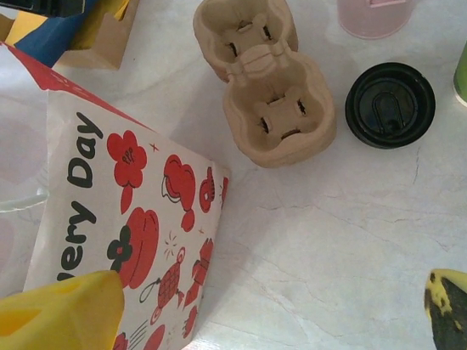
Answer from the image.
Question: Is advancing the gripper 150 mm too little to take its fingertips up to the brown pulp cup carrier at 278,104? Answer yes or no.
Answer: yes

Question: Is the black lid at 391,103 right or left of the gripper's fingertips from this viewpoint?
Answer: right

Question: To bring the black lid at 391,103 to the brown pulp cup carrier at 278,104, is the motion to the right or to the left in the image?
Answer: left

